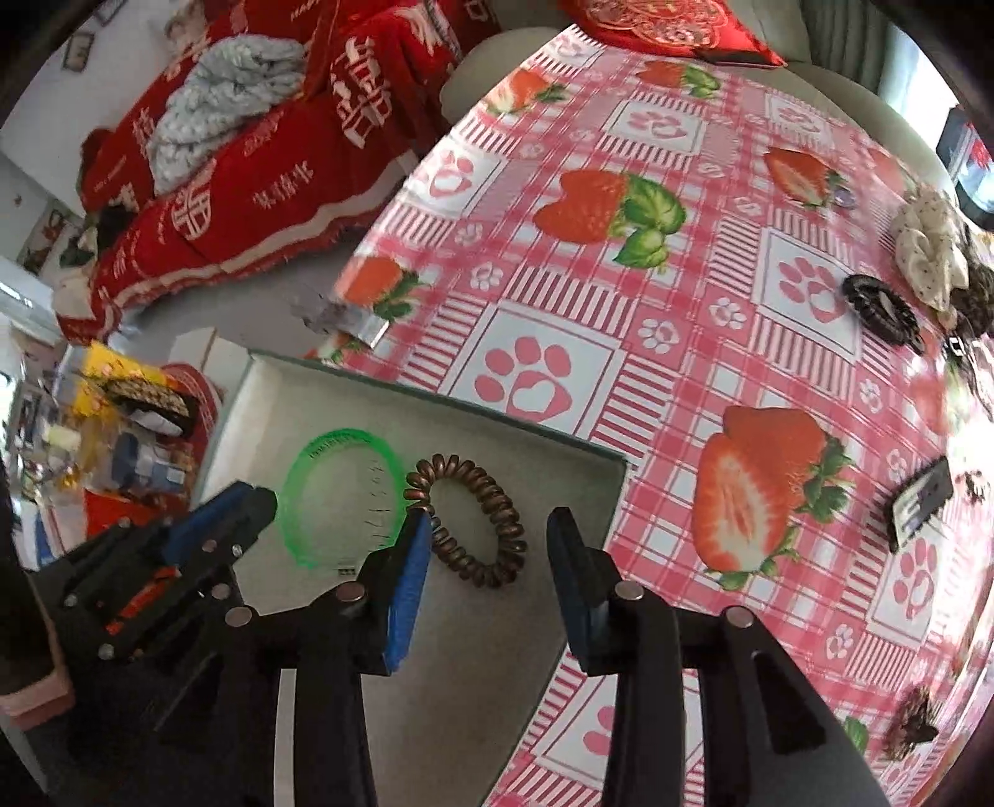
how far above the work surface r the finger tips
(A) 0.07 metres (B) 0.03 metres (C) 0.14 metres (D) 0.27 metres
B
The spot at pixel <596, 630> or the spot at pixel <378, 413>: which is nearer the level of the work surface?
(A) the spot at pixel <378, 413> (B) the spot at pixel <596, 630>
A
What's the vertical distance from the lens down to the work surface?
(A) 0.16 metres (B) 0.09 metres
A
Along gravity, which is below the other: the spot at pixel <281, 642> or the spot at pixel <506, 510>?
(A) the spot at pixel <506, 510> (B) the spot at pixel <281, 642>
A
